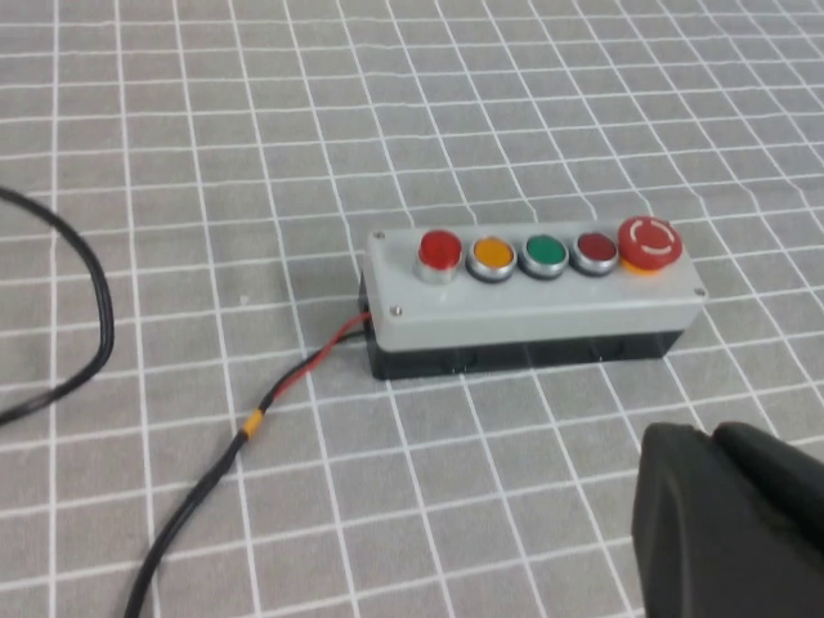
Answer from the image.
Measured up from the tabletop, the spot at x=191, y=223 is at 0.0 cm.
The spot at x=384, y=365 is 1.7 cm above the tabletop.
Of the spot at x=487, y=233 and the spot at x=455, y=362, the spot at x=455, y=362 is lower.
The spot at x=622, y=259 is 7.1 cm above the tabletop.
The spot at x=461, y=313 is 6.4 cm above the tabletop.
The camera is 40.9 cm above the tabletop.
